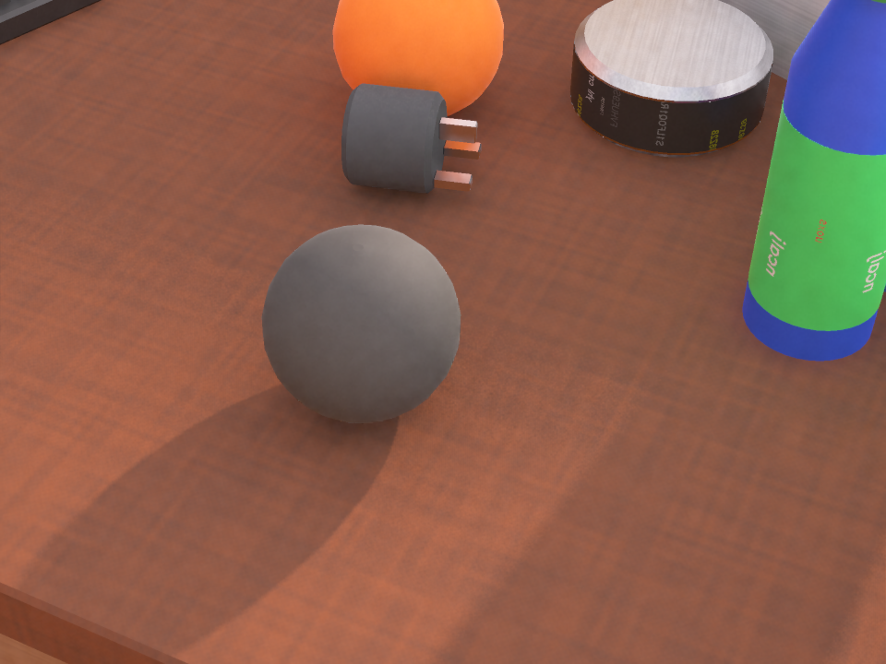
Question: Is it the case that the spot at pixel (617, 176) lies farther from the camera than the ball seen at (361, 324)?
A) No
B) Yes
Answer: B)

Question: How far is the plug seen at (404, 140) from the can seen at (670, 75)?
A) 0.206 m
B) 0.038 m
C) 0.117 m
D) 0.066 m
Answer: C)

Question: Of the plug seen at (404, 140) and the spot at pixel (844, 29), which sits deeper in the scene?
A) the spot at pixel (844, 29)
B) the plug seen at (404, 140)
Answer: B)

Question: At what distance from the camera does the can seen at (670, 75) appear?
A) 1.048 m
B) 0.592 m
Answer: B)

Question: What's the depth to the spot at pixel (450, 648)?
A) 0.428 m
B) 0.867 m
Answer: A)

